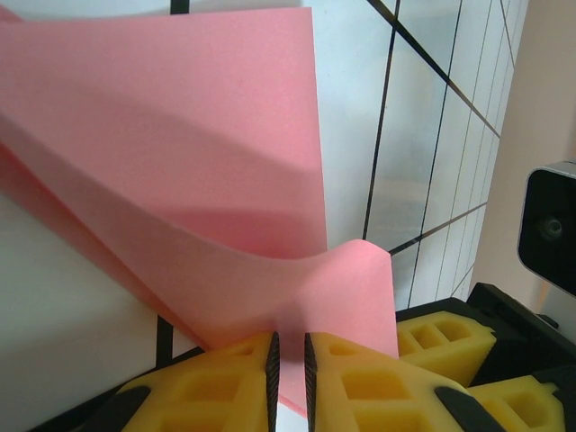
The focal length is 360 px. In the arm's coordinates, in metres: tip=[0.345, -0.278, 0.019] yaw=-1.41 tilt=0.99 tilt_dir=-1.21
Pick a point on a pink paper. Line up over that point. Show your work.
Pink paper: at (168, 128)
Going straight down, the gripper lands at: (283, 344)
Error right in the picture ≈ -0.025 m
Error up in the picture ≈ 0.057 m
Picture right, in the arm's axes = (cos(yaw), sin(yaw)) = (cos(-1.41), sin(-1.41)) = (0.160, -0.987)
Picture up, in the arm's axes = (-sin(yaw), cos(yaw)) = (0.987, 0.160)
Move = error right × picture right + error up × picture up = -0.025 × (0.160, -0.987) + 0.057 × (0.987, 0.160) = (0.052, 0.034) m
New position = tip + move = (0.345, -0.278) + (0.052, 0.034) = (0.397, -0.244) m
Length of the move = √(0.052² + 0.034²) = 0.062 m
Lined up before moving (within 0.02 m)? 0.062 ≥ 0.02, so no
